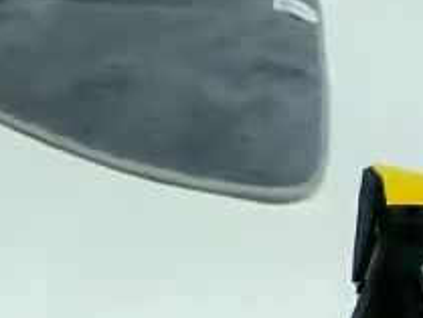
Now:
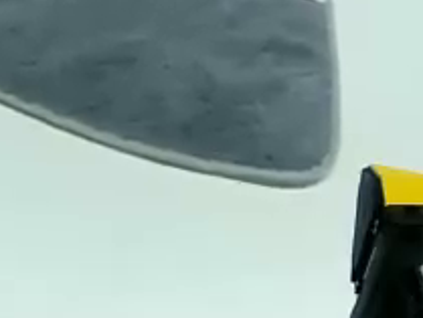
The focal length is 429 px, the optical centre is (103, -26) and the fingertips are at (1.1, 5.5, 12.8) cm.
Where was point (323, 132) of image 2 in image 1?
[311, 149]
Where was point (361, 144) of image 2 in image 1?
[349, 160]
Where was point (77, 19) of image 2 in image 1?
[72, 41]
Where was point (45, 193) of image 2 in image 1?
[42, 209]
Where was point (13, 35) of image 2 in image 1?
[10, 57]
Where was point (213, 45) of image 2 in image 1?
[205, 66]
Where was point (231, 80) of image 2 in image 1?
[222, 99]
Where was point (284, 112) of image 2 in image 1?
[273, 130]
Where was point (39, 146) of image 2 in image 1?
[36, 165]
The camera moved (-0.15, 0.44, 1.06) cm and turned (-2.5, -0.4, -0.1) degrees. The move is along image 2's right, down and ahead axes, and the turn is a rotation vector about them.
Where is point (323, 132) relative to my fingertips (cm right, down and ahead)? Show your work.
Same point in image 1: (311, 149)
Lens distortion: too large to triangulate
Estimated depth ~ 23.7 cm
Right of the camera ~ 14.2 cm
Down from the camera ~ 10.2 cm
From the fingertips = (right, down, depth) - fingertips = (14.2, 10.2, 23.7) - (1.1, 5.5, 12.8) = (13.1, 4.7, 10.9) cm
Would closing now pinch that exact spot? no
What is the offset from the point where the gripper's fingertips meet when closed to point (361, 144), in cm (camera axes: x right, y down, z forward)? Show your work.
Same point in image 1: (349, 160)
Lens distortion: too large to triangulate
Estimated depth ~ 23.0 cm
Right of the camera ~ 17.1 cm
Down from the camera ~ 11.3 cm
From the fingertips = (right, down, depth) - fingertips = (17.1, 11.3, 23.0) - (1.1, 5.5, 12.8) = (16.0, 5.8, 10.2) cm
Would closing now pinch that exact spot? no
